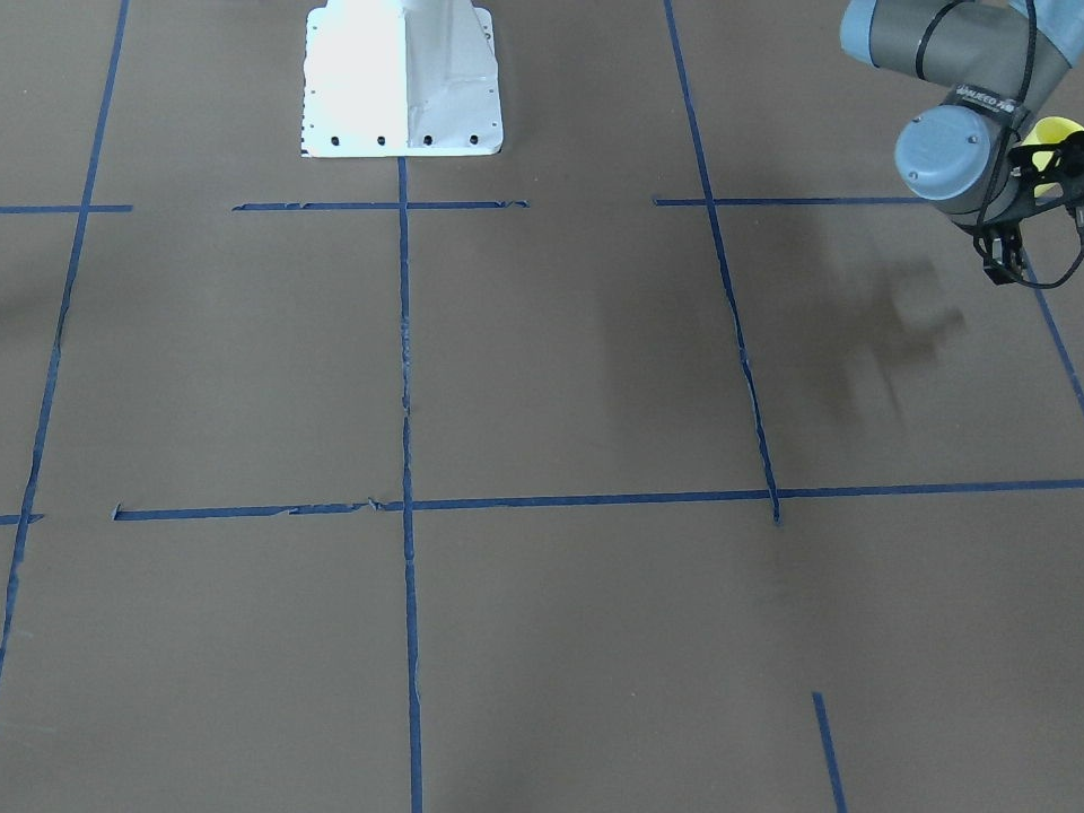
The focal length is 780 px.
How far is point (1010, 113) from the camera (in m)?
0.697
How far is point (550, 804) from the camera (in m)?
0.725
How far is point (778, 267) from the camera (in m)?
0.980
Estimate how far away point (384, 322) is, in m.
0.922
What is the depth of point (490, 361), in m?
0.907
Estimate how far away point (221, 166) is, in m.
1.009
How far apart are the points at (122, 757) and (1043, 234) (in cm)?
124.1
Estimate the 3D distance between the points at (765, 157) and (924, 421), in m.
0.407
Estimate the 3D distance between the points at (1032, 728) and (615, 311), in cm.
59.6
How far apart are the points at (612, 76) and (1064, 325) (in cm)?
66.0
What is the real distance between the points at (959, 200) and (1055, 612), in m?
0.441
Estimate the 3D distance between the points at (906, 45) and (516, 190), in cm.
44.7
